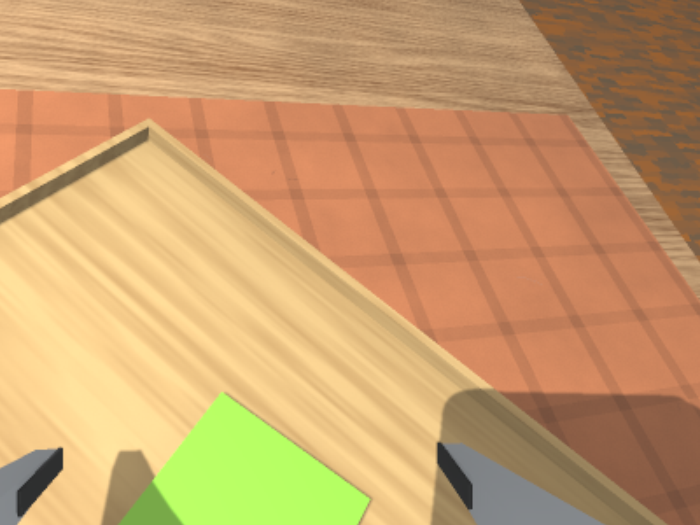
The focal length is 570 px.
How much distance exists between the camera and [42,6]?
0.29 meters

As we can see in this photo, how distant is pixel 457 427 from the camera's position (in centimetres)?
22.1

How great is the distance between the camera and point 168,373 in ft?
0.64

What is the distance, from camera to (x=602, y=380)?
0.26 meters

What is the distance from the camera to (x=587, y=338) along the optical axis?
0.900 ft

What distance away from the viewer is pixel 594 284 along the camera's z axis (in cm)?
29.8

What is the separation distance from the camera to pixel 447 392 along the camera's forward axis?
22.8 cm

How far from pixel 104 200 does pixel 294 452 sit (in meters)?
0.13

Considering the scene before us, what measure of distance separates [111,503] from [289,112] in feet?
0.68

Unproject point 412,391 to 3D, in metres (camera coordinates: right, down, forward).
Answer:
(0.023, 0.049, 0.224)

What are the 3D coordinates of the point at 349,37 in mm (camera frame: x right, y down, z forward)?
(-1, -144, 366)

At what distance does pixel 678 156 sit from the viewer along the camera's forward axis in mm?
2276

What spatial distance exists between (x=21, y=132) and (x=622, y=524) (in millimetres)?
286

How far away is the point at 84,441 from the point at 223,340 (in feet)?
0.19
